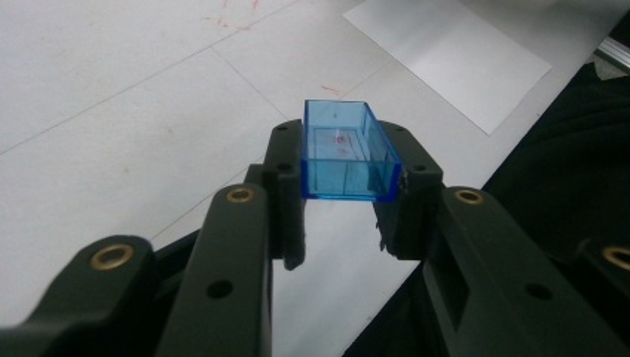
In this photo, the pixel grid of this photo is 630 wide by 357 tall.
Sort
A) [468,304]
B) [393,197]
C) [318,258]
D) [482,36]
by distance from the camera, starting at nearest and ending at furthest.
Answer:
1. [468,304]
2. [393,197]
3. [318,258]
4. [482,36]

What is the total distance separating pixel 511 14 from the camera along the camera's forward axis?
29.2cm

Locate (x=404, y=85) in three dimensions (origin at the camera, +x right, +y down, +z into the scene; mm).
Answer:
(66, -69, 237)

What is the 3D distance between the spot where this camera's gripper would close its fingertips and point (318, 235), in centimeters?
8.1

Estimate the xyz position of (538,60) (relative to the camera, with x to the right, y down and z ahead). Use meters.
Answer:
(0.189, -0.100, 0.271)

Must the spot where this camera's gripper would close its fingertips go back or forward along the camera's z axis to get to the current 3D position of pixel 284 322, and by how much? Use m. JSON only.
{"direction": "forward", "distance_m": 0.051}

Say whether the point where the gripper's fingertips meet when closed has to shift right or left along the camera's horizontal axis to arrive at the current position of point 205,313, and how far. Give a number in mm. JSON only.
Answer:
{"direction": "left", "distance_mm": 22}

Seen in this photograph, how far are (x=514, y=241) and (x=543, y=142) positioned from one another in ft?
0.71

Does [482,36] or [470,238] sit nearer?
[470,238]

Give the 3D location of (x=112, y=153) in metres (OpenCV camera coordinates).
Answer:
(-0.116, -0.014, 0.184)

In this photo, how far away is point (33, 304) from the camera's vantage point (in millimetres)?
147

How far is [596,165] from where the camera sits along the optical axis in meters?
0.22

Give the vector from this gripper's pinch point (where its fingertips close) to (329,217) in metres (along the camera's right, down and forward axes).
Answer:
(0.003, 0.027, 0.078)

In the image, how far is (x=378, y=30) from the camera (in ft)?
0.85

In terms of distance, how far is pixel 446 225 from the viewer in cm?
7.6

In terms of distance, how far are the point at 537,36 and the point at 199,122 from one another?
0.972 ft

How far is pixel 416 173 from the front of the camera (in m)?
0.08

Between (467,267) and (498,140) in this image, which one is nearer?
(467,267)

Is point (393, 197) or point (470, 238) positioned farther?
point (393, 197)

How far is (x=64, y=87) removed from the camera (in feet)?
0.65

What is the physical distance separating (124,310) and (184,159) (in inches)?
5.80

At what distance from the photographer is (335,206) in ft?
0.62

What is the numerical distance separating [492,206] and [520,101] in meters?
0.22

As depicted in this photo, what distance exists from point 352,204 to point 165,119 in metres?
0.13

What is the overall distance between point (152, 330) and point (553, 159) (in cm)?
26.0

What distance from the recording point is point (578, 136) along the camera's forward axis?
23.2 cm

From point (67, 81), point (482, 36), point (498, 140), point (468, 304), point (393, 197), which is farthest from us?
point (482, 36)
